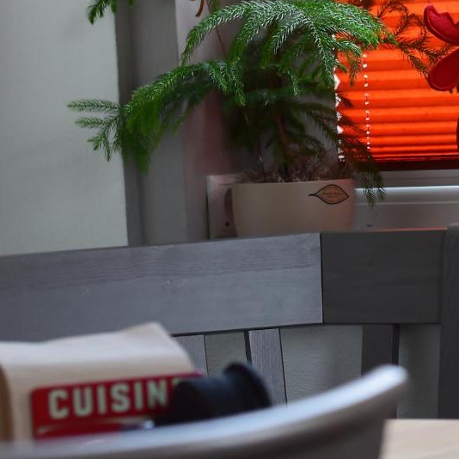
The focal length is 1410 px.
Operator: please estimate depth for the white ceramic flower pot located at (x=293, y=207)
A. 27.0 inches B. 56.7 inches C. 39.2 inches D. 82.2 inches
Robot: D. 82.2 inches
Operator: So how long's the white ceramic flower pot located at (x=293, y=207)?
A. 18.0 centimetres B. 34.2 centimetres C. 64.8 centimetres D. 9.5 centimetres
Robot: A. 18.0 centimetres
